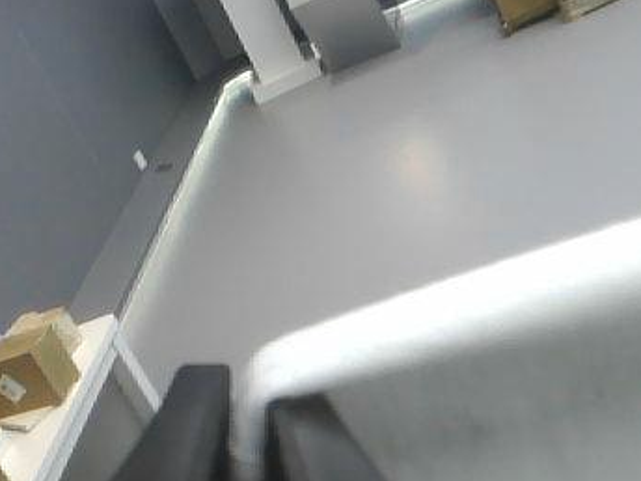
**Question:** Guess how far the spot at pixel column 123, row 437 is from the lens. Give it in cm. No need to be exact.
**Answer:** Around 240 cm.

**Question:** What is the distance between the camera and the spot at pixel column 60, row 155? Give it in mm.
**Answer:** I'd say 4343 mm.

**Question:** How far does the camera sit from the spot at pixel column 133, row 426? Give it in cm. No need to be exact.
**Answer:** The spot at pixel column 133, row 426 sits about 240 cm away.

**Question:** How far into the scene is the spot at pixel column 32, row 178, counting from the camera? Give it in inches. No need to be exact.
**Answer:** I'd say 157 in.

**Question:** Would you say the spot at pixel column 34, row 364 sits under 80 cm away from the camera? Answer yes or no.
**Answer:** No.

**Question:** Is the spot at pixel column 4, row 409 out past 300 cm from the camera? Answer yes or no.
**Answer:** No.

